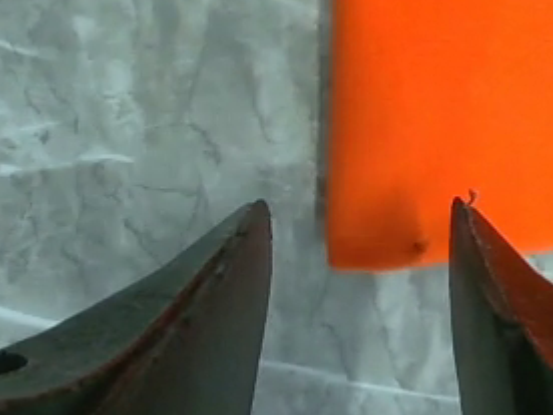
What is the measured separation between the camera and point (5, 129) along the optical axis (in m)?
0.153

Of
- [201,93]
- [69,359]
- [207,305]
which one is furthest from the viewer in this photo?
[201,93]

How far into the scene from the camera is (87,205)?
6.39 inches

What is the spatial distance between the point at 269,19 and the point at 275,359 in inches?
3.06

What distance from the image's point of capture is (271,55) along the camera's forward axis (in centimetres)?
15.9

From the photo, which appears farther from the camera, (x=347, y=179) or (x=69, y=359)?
(x=347, y=179)

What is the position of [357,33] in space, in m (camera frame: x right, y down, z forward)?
(0.016, -0.035, 0.157)

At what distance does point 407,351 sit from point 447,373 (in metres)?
0.014

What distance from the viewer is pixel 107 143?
0.519 feet

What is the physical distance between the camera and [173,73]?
156 millimetres

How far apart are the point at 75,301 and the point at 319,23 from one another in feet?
0.247

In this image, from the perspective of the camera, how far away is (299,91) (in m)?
0.163

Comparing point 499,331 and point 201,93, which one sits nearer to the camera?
point 499,331

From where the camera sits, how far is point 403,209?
17.5 cm

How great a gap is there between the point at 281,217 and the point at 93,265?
3.9 centimetres

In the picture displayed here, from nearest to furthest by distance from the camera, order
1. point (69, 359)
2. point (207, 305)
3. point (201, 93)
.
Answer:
point (69, 359) < point (207, 305) < point (201, 93)

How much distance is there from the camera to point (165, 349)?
8.7 cm

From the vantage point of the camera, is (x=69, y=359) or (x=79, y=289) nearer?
(x=69, y=359)

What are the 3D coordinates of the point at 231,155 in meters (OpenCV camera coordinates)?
(-0.009, -0.011, 0.165)

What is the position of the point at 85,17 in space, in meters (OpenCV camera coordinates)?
(-0.035, -0.035, 0.148)

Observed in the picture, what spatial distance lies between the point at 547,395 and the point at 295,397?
0.129 m

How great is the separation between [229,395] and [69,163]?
0.063m

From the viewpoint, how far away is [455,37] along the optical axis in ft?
0.522
